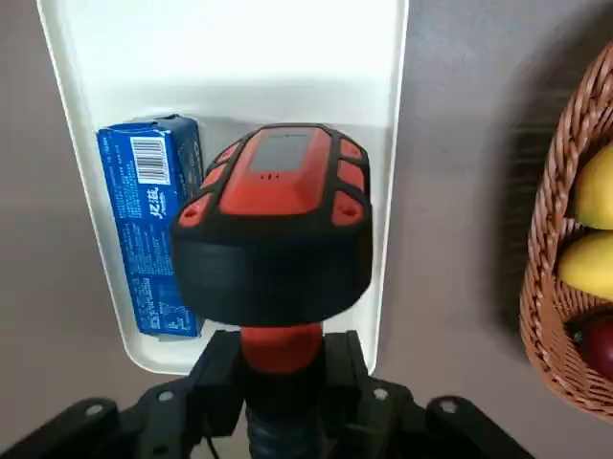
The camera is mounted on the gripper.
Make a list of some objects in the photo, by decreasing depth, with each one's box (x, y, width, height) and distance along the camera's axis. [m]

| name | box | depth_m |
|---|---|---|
| brown wicker basket | [520, 42, 93, 378] | 0.283 |
| white plastic tray | [38, 0, 370, 374] | 0.281 |
| yellow fruit | [558, 231, 55, 69] | 0.275 |
| blue box | [97, 115, 106, 222] | 0.260 |

